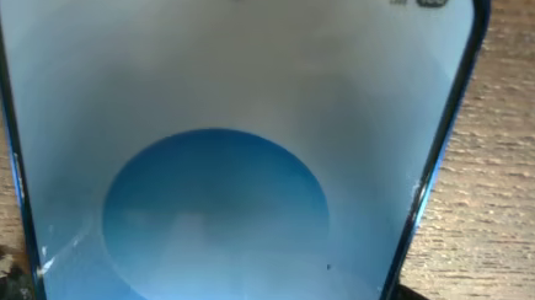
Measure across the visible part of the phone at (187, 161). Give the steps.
Physical span ≈ 8.1 cm
Opposite edges: (12, 161), (438, 161)
Apparent span = 438 − 12 = 426 px
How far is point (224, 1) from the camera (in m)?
0.062
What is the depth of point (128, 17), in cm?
6.3
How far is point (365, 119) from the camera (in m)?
0.070
